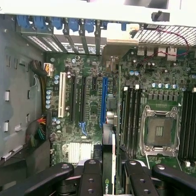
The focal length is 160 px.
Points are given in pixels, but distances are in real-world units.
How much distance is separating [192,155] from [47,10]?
35.7 centimetres

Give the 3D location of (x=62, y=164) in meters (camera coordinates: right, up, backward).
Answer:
(-0.022, -0.042, -0.101)

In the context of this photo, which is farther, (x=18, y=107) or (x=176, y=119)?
(x=176, y=119)

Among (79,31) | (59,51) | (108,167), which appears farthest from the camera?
(59,51)

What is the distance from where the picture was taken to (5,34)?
189 mm

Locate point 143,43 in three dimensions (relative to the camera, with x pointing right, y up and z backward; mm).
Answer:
(80, 97, -281)

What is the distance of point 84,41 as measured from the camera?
9.32 inches

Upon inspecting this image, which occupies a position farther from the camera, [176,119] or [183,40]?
[176,119]

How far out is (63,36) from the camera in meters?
0.220

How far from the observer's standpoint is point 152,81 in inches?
12.51

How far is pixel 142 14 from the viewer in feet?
0.546

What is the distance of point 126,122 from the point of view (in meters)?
0.319

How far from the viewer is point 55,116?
318mm

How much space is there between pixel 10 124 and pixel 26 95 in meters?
0.058

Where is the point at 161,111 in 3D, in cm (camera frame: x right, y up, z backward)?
(12.7, -2.7, -31.8)

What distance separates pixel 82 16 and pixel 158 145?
27.4cm

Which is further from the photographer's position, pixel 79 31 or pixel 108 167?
pixel 79 31

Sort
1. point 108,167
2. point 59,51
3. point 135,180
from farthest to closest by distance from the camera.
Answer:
point 59,51 → point 108,167 → point 135,180

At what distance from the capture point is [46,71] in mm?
284

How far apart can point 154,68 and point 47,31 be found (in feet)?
0.683

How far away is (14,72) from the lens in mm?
215

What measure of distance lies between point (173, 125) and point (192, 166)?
0.285 ft

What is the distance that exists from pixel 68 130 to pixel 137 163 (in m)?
0.232
